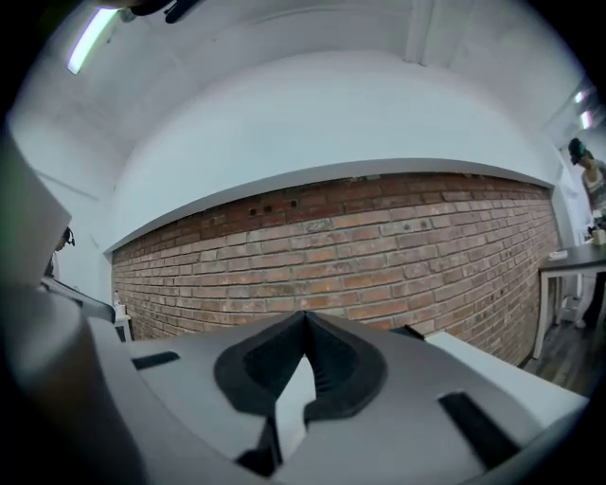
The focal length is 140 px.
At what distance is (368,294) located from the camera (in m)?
0.49

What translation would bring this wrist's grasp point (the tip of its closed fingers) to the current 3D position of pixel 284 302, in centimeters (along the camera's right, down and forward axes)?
(-7.7, 18.4, 42.7)

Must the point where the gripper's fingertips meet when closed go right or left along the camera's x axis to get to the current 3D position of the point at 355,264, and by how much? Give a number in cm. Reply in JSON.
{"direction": "right", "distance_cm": 19.5}

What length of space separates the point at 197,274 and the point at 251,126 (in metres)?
0.81

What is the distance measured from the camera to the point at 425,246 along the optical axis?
1.593ft

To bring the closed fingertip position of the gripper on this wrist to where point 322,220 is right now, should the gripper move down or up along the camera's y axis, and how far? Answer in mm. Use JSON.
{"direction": "up", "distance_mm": 143}

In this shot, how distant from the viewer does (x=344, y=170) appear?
50.3 cm

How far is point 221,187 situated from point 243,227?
0.675 ft

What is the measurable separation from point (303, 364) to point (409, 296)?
0.47 meters

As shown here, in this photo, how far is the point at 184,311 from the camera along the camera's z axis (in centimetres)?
60.5

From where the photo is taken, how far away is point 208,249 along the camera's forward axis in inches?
25.32

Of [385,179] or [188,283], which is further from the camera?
[188,283]

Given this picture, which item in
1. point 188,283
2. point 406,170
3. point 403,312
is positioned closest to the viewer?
point 403,312

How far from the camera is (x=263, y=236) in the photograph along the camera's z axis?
0.60 m

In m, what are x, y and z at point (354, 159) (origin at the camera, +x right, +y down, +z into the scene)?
(0.174, -0.295, 0.454)

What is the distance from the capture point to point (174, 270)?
66.6 centimetres

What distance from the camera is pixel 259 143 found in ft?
1.78

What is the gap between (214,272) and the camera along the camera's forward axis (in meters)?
0.61

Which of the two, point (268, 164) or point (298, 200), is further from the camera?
point (298, 200)

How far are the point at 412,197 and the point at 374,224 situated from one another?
0.757 ft

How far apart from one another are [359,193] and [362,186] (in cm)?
4.1

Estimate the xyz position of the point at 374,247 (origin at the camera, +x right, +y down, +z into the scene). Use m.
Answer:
(0.265, 0.021, 0.521)

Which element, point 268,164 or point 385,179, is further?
point 385,179

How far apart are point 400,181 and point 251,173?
643 mm

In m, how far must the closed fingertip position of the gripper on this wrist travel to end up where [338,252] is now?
0.45

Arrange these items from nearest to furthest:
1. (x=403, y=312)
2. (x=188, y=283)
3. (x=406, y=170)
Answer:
1. (x=403, y=312)
2. (x=406, y=170)
3. (x=188, y=283)

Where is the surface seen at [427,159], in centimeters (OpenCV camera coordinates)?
(48.6, -33.1, 42.0)
